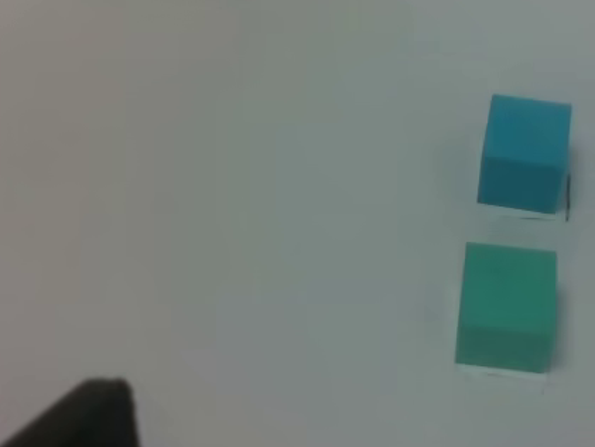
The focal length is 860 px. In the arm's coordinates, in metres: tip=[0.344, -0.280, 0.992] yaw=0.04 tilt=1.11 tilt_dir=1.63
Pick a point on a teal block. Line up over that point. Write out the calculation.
Teal block: pixel (509, 304)
Spot straight below the gripper: below the picture
Gap right in the picture ≈ 0.044 m
Gap up in the picture ≈ 0.144 m
Picture right, in the arm's axes = (cos(yaw), sin(yaw)) = (cos(0.04), sin(0.04)) = (0.999, 0.040)
Picture up, in the arm's axes = (-sin(yaw), cos(yaw)) = (-0.040, 0.999)
Move = gap right × picture right + gap up × picture up = 0.044 × (0.999, 0.040) + 0.144 × (-0.040, 0.999) = (0.038, 0.146) m
Goal = tip + move = (0.344, -0.280) + (0.038, 0.146) = (0.382, -0.134) m
Length of the move = √(0.038² + 0.146²) = 0.151 m
Lined up before moving (within 0.02 m)? 0.151 ≥ 0.02, so no
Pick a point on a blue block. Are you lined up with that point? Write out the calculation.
Blue block: pixel (526, 152)
Spot straight below the gripper: below the picture
Gap right in the picture ≈ 0.060 m
Gap up in the picture ≈ 0.227 m
Picture right, in the arm's axes = (cos(yaw), sin(yaw)) = (cos(0.04), sin(0.04)) = (0.999, 0.040)
Picture up, in the arm's axes = (-sin(yaw), cos(yaw)) = (-0.040, 0.999)
Move = gap right × picture right + gap up × picture up = 0.060 × (0.999, 0.040) + 0.227 × (-0.040, 0.999) = (0.051, 0.229) m
Goal = tip + move = (0.344, -0.280) + (0.051, 0.229) = (0.395, -0.051) m
Length of the move = √(0.051² + 0.229²) = 0.235 m
Lined up (within 0.02 m)? 0.235 ≥ 0.02, so no
